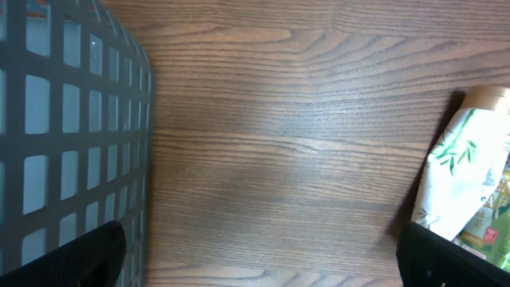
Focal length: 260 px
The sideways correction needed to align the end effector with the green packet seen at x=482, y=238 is 23.8 centimetres to the right.
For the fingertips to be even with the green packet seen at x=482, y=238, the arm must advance 12.8 centimetres.
